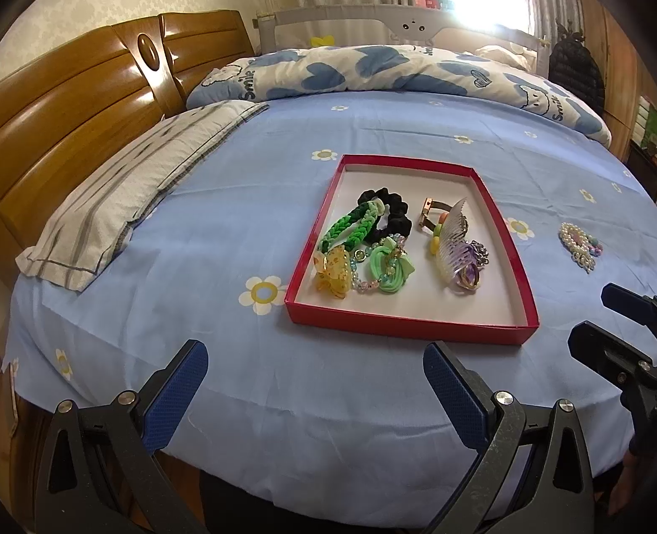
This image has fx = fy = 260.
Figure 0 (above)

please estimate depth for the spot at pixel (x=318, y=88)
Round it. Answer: 75 centimetres
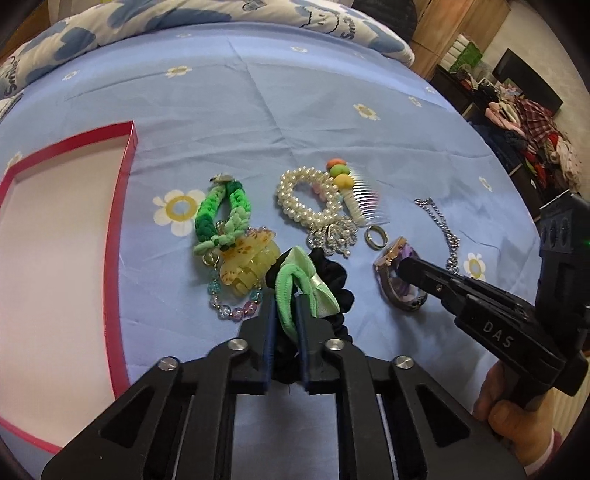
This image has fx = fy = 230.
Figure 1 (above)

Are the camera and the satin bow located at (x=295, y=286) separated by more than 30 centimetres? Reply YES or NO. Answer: NO
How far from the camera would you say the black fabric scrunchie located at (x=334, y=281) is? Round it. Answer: 14 centimetres
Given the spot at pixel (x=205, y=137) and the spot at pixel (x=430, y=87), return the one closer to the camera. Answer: The spot at pixel (x=205, y=137)
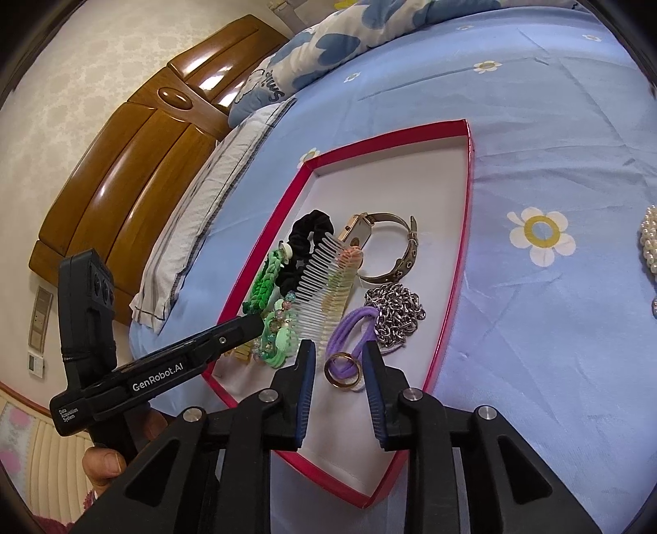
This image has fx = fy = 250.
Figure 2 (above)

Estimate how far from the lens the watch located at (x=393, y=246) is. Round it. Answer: 19 centimetres
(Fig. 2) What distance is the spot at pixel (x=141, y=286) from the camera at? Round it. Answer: 62 centimetres
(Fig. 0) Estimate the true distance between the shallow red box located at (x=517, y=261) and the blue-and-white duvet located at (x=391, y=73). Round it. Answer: 84 centimetres
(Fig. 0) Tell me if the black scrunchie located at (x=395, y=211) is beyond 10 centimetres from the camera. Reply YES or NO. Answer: YES
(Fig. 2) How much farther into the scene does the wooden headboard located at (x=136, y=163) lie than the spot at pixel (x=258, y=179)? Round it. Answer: 19 centimetres
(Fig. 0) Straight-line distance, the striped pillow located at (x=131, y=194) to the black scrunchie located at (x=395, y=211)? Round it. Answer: 43 centimetres
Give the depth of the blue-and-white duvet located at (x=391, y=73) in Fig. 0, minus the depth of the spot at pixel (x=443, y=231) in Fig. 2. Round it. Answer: 54 centimetres
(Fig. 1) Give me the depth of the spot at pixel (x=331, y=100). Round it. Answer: 31 centimetres
